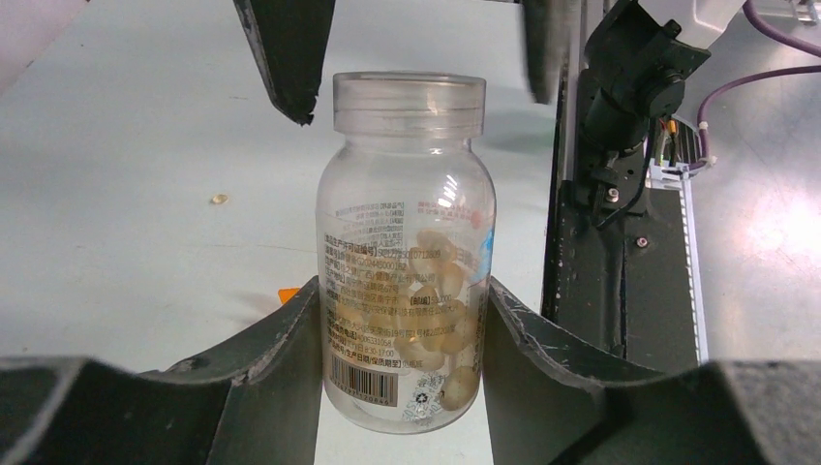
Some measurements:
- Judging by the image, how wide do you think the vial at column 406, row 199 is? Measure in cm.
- 4.6 cm
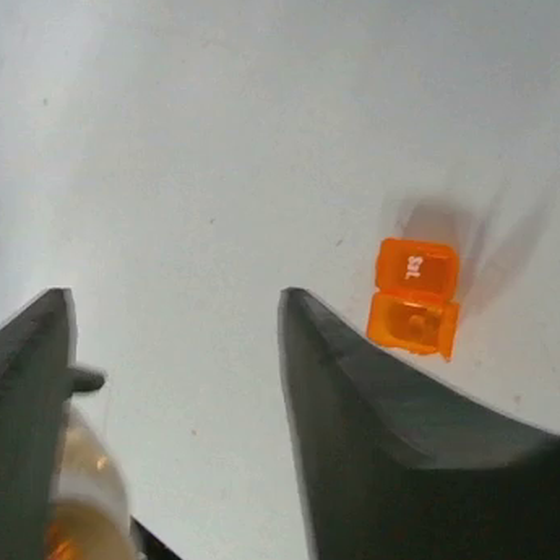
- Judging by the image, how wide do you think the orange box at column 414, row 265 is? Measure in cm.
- 4.2 cm
